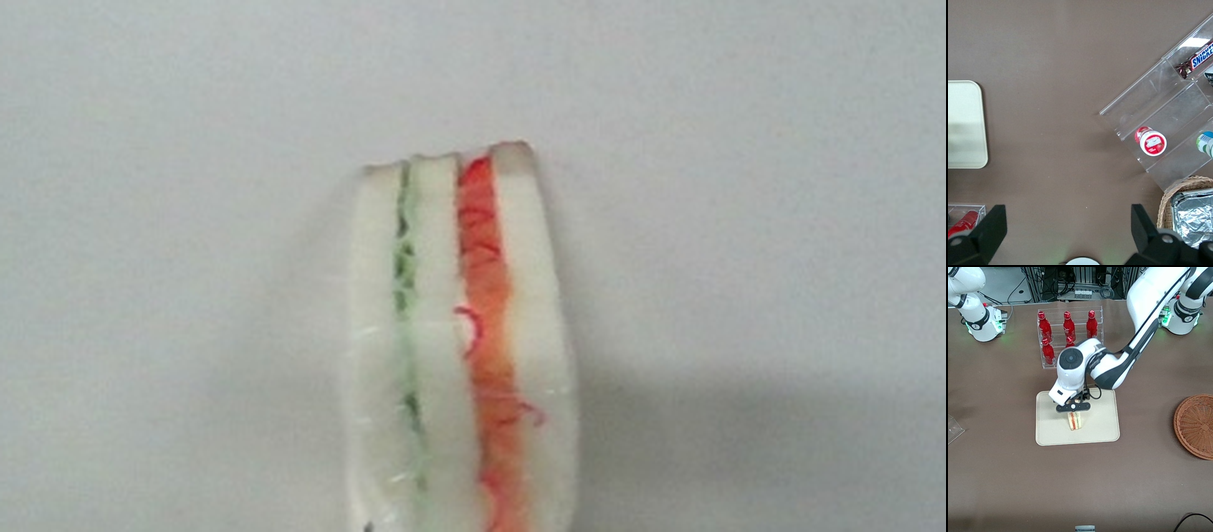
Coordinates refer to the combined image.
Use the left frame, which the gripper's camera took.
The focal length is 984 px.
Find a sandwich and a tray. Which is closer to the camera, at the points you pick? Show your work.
Sandwich: pixel (462, 444), depth: about 23.3 cm
Tray: pixel (8, 239), depth: about 26.4 cm
Compare the depths: 23.3 < 26.4
Answer: sandwich
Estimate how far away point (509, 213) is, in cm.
25.9
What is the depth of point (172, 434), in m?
0.275
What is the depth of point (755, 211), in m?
0.275
